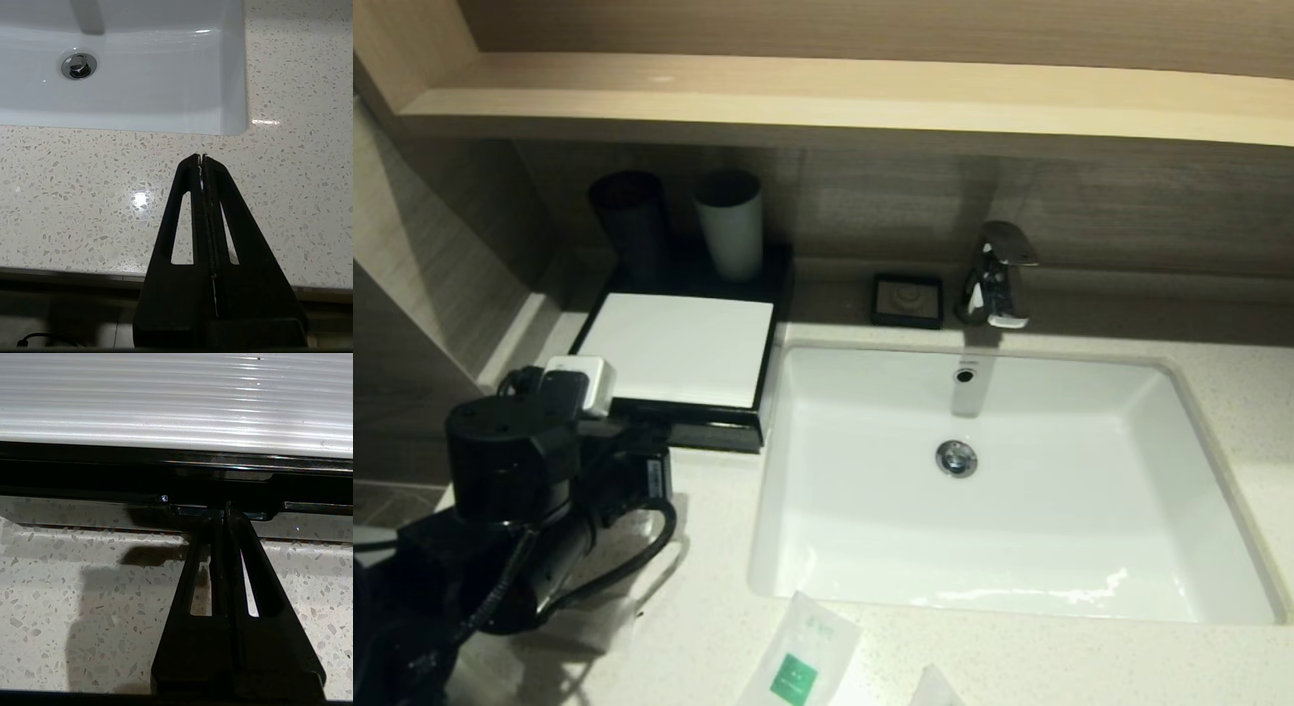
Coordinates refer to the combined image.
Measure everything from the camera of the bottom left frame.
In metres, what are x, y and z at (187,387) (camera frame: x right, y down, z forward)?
(0.004, -0.058, 0.130)

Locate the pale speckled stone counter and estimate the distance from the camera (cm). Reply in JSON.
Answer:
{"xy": [4, 598], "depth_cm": 17.7}

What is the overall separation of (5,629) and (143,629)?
0.239 feet

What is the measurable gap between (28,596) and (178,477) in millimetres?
112

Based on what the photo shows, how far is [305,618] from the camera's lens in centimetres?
16.6

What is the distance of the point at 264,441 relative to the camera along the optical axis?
0.122m

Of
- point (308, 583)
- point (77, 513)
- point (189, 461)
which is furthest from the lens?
point (308, 583)

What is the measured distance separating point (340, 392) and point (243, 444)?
1.89 inches

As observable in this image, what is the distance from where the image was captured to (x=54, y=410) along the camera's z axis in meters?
0.130

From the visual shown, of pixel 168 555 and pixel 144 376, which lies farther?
pixel 168 555

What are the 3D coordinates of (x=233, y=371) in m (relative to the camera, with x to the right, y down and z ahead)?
(0.024, -0.066, 0.131)

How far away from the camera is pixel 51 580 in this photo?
17.9cm

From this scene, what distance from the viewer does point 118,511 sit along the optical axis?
0.460ft

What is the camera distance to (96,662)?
165 millimetres

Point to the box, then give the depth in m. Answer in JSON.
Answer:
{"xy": [225, 471], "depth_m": 0.118}

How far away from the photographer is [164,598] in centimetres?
17.3

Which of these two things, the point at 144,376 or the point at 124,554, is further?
the point at 124,554

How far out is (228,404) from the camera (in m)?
0.127

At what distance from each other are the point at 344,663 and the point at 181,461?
13.4 centimetres
